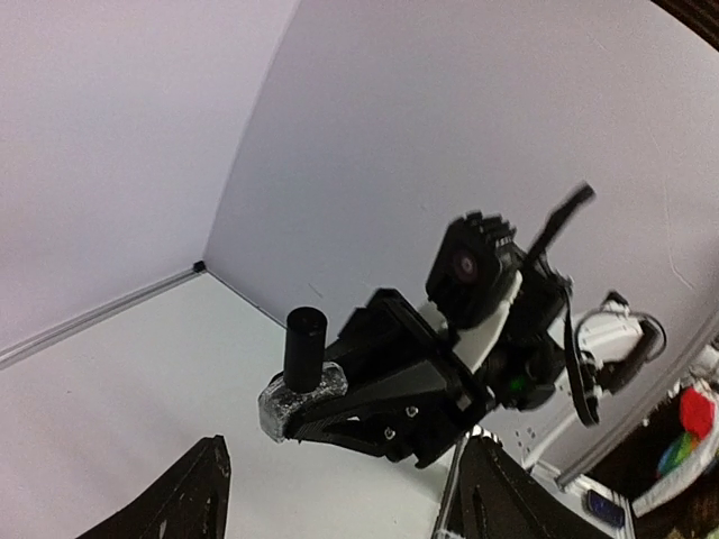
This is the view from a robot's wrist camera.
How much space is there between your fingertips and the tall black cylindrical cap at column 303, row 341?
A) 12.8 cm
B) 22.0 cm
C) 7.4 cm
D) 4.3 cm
D
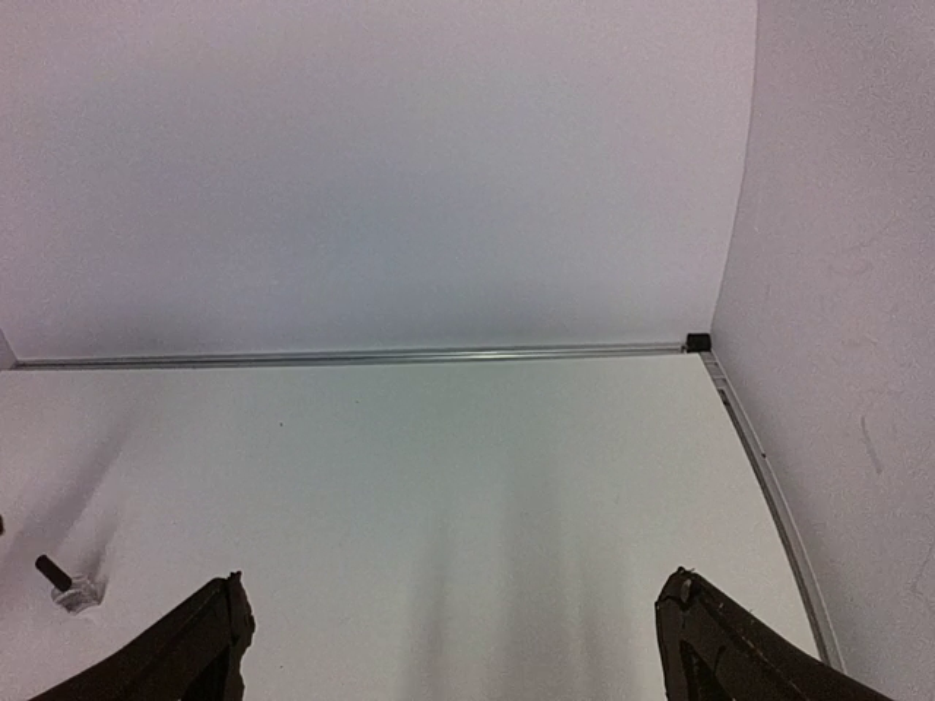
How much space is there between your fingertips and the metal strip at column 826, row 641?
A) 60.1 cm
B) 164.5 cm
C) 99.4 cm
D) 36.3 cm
D
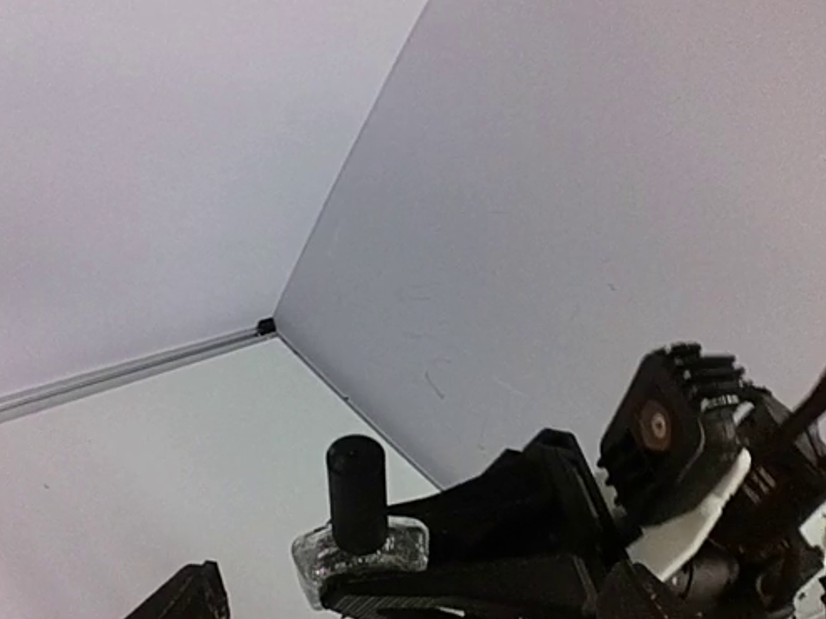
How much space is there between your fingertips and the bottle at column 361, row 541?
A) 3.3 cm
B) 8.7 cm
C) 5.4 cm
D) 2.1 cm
C
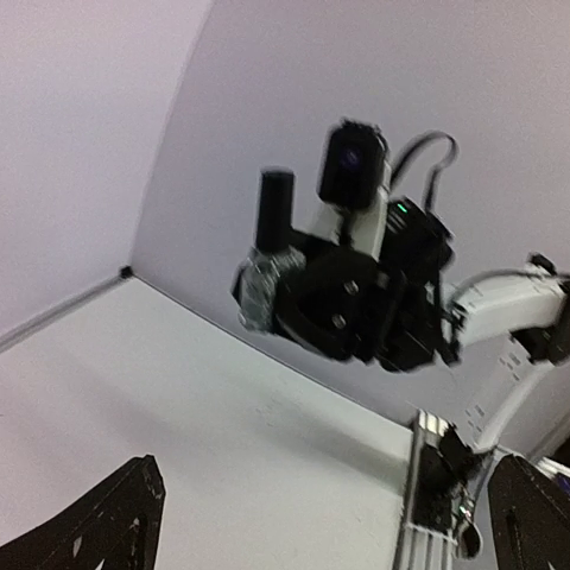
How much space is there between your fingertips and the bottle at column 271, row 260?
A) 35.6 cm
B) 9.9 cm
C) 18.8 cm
B
